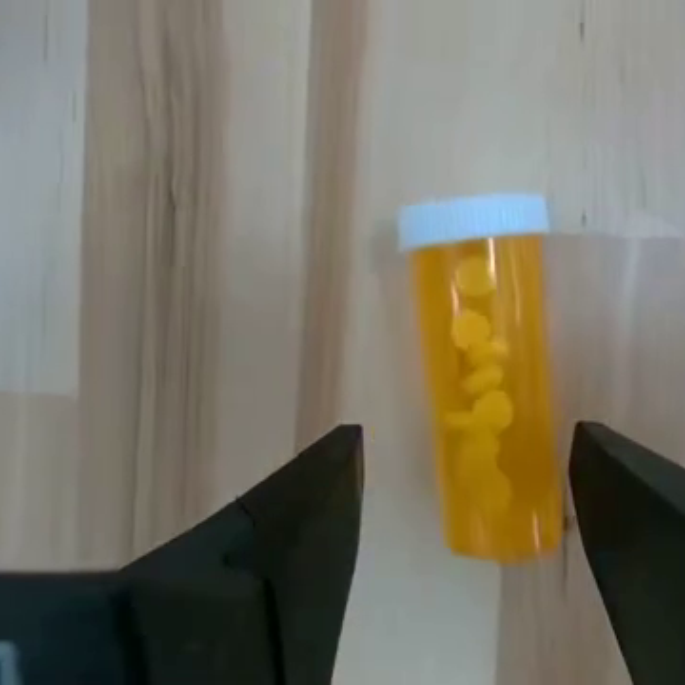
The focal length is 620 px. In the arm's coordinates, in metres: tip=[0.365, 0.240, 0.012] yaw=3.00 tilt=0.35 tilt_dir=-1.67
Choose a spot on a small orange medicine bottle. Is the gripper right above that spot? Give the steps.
Small orange medicine bottle: pixel (484, 389)
Going straight down, the gripper lands at: (472, 448)
Gap right in the image ≈ 0.002 m
Gap up in the image ≈ 0.010 m
Image right, in the arm's axes = (cos(yaw), sin(yaw)) = (cos(3.00), sin(3.00)) = (-0.990, 0.141)
Image up, in the arm's axes = (-sin(yaw), cos(yaw)) = (-0.141, -0.990)
Move = gap right · image right + gap up · image up = 0.002 · (-0.990, 0.141) + 0.010 · (-0.141, -0.990) = (-0.003, -0.010) m
New position = tip + move = (0.365, 0.240) + (-0.003, -0.010) = (0.362, 0.230) m
Distance to move = √((-0.003)² + (-0.010)²) = 0.010 m
Lined up (within 0.02 m)? 0.010 < 0.02, so yes
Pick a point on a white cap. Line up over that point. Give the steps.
White cap: pixel (474, 221)
Going straight down, the gripper lands at: (472, 448)
Gap right in the image ≈ 0.000 m
Gap up in the image ≈ 0.040 m
Image right, in the arm's axes = (cos(yaw), sin(yaw)) = (cos(3.00), sin(3.00)) = (-0.990, 0.141)
Image up, in the arm's axes = (-sin(yaw), cos(yaw)) = (-0.141, -0.990)
Move = gap right · image right + gap up · image up = 0.000 · (-0.990, 0.141) + 0.040 · (-0.141, -0.990) = (-0.006, -0.040) m
New position = tip + move = (0.365, 0.240) + (-0.006, -0.040) = (0.359, 0.200) m
Distance to move = √((-0.006)² + (-0.040)²) = 0.040 m
Already lined up (within 0.02 m)? 0.040 ≥ 0.02, so no
